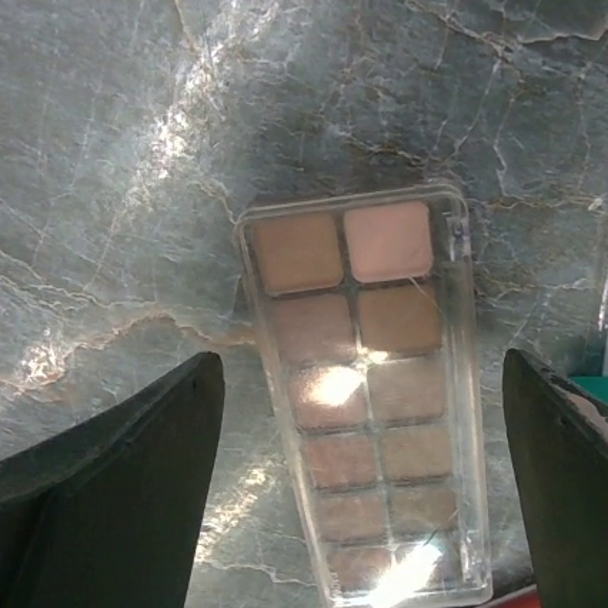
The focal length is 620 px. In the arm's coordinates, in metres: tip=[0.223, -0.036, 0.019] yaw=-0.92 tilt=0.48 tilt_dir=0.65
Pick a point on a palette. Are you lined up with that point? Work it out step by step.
Palette: at (356, 259)
Spot straight below the gripper: (360, 347)
Gap right in the image ≈ 0.000 m
Gap up in the image ≈ 0.024 m
Image right, in the arm's axes = (cos(yaw), sin(yaw)) = (cos(-0.92), sin(-0.92)) = (0.606, -0.796)
Image up, in the arm's axes = (-sin(yaw), cos(yaw)) = (0.796, 0.606)
Move = gap right · image right + gap up · image up = 0.000 · (0.606, -0.796) + 0.024 · (0.796, 0.606) = (0.019, 0.015) m
Target = tip + move = (0.223, -0.036) + (0.019, 0.015) = (0.242, -0.021) m
Length of the move = √(0.019² + 0.015²) = 0.024 m
Lined up (within 0.02 m)? 0.024 ≥ 0.02, so no
